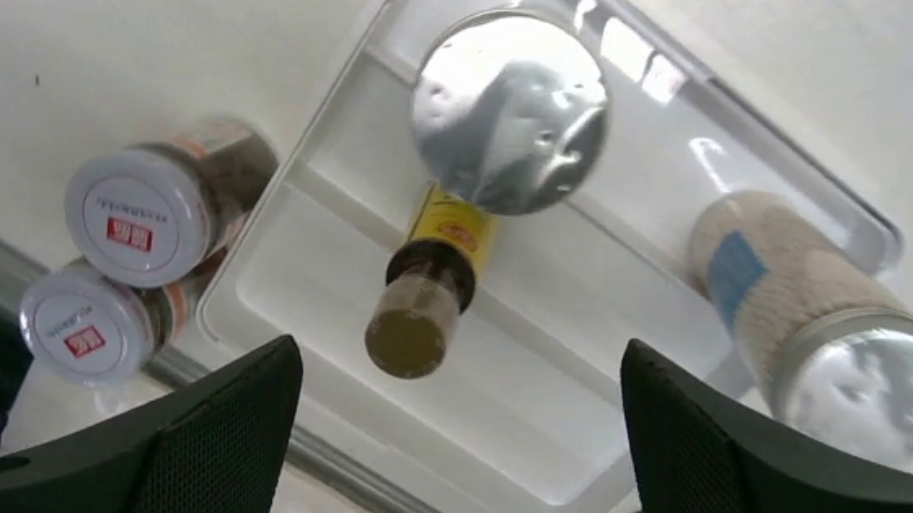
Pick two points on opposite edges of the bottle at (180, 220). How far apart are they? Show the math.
Physical span ~ 5.6 cm
Endpoints: (154, 144), (196, 264)
Apparent span = sqrt((196 - 154)**2 + (264 - 144)**2) = 127 px
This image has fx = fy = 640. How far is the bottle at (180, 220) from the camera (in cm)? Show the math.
Distance = focal length * physical span / apparent span = 640 * 5.6 / 127 = 28.2 cm
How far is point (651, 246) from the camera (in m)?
0.349
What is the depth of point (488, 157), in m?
0.184
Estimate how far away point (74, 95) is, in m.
0.354
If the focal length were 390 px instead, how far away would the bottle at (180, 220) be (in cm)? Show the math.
Distance = focal length * physical span / apparent span = 390 * 5.6 / 127 = 17.2 cm
